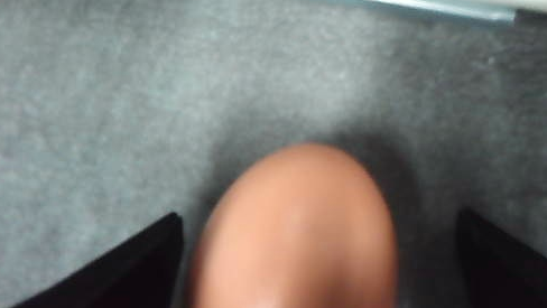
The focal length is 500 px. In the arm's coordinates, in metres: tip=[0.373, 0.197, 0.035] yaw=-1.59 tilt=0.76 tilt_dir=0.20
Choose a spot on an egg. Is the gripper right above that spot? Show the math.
Egg: at (293, 259)
Where the gripper would land: (322, 227)
Error right in the image ≈ -0.001 m
Error up in the image ≈ -0.009 m
Image right, in the arm's axes = (cos(yaw), sin(yaw)) = (cos(-1.59), sin(-1.59)) = (-0.019, -1.000)
Image up, in the arm's axes = (-sin(yaw), cos(yaw)) = (1.000, -0.019)
Move = error right × image right + error up × image up = -0.001 × (-0.019, -1.000) + (-0.009) × (1.000, -0.019) = (-0.009, 0.001) m
Target = tip + move = (0.373, 0.197) + (-0.009, 0.001) = (0.364, 0.198) m
Length of the move = √((-0.009)² + 0.001²) = 0.009 m
Lined up (within 0.02 m)? 0.009 < 0.02, so yes
